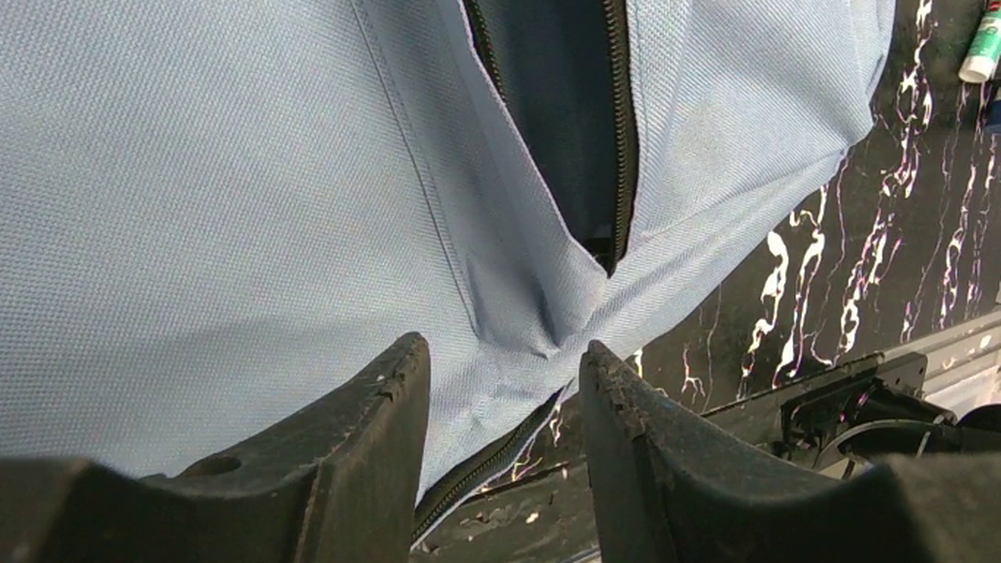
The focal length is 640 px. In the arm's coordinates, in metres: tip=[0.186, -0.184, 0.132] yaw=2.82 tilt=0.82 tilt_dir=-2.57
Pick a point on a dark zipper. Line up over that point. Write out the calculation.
Dark zipper: at (482, 466)
Going straight down, the gripper lands at: (393, 286)
Gap right in the picture ≈ 0.026 m
Gap up in the picture ≈ -0.069 m
Picture right, in the arm's axes = (cos(yaw), sin(yaw)) = (cos(2.82), sin(2.82)) = (-0.949, 0.316)
Picture up, in the arm's axes = (-sin(yaw), cos(yaw)) = (-0.316, -0.949)
Move = gap right · picture right + gap up · picture up = 0.026 · (-0.949, 0.316) + (-0.069) · (-0.316, -0.949) = (-0.003, 0.074) m
Goal = tip + move = (0.186, -0.184) + (-0.003, 0.074) = (0.183, -0.110) m
Length of the move = √((-0.003)² + 0.074²) = 0.074 m
Lined up before the move (within 0.02 m)? 0.074 ≥ 0.02, so no
